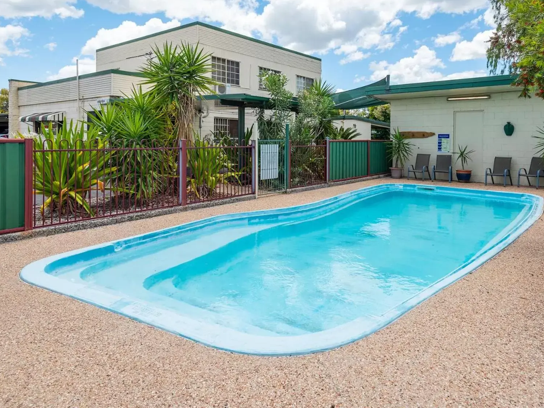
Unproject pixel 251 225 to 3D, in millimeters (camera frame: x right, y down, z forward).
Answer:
(-337, 353, 7367)

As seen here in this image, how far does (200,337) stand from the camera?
109 inches

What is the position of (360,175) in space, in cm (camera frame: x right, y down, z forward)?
(262, -85, 1290)

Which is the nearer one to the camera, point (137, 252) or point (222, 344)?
point (222, 344)

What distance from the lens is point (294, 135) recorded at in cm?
1107

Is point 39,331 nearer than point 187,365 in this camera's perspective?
No

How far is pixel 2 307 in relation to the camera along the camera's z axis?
334cm

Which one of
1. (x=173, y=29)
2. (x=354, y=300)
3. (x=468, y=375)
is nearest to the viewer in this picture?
(x=468, y=375)

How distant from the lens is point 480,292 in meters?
3.54

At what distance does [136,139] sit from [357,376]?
248 inches

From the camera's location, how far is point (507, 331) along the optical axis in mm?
2772

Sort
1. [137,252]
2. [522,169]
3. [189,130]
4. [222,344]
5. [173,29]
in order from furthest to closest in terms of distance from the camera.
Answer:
[173,29] → [522,169] → [189,130] → [137,252] → [222,344]

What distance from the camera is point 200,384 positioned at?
221 cm

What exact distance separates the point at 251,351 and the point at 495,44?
59.6 feet

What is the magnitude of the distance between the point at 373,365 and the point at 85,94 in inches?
664

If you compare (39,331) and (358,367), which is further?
(39,331)

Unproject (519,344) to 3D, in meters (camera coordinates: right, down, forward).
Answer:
(1.49, 0.85, 2.57)

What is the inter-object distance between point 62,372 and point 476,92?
12.6 metres

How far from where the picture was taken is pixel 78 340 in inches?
108

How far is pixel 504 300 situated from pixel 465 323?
0.66 m

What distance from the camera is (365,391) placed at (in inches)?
83.2

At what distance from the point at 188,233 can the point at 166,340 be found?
376cm

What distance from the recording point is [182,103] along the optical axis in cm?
852
